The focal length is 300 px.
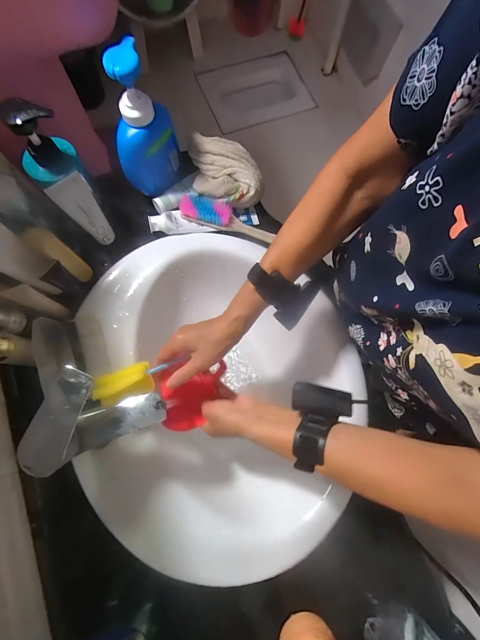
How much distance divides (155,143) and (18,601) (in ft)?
1.993

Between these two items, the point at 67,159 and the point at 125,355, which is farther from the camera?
the point at 125,355

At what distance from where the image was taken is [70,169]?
1.382 ft

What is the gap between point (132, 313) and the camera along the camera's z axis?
50.5 cm

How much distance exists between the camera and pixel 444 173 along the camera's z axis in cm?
19.4

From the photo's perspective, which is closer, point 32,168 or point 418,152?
point 418,152

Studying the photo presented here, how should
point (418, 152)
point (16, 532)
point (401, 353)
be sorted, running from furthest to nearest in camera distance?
point (16, 532) > point (401, 353) > point (418, 152)

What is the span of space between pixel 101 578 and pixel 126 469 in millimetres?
132

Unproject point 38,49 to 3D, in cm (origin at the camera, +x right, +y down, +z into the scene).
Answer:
(-24.9, -33.5, 36.6)

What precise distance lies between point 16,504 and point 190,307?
0.391 m

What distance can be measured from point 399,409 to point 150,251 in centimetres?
48.7

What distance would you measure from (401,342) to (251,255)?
0.999 feet

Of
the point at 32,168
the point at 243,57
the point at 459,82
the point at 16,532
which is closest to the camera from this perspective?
the point at 459,82

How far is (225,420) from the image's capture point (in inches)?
15.67

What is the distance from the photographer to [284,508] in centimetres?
45.2

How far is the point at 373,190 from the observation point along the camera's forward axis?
0.977ft

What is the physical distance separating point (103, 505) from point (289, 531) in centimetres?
26.6

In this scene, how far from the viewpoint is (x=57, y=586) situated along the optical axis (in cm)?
36.3

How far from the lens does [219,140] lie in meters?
0.503

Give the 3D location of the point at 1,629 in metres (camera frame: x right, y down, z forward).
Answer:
(-0.239, 0.310, 0.296)

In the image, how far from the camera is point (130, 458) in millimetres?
431

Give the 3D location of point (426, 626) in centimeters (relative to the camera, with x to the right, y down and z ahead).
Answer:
(24.4, 40.0, 38.6)

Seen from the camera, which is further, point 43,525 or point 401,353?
point 43,525
